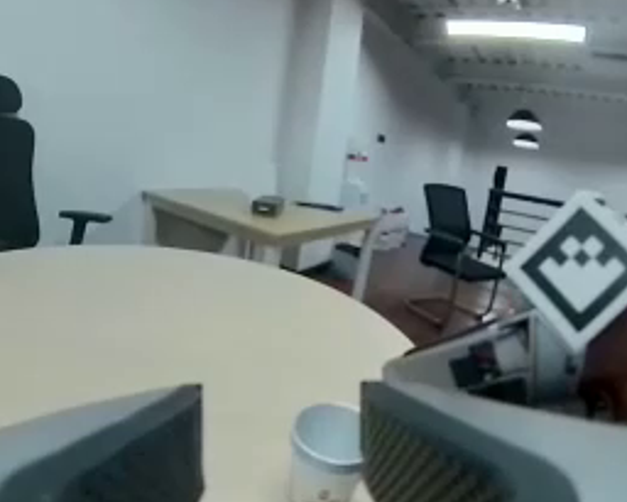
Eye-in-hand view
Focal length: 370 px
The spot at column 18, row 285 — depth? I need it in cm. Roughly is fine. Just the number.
55
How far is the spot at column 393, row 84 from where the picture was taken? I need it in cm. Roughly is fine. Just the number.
367
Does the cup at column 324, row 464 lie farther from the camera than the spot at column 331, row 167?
no
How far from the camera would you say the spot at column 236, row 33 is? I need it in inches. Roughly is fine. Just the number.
73
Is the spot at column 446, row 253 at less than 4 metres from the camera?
yes
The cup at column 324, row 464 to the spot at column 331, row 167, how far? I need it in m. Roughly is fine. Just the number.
2.52
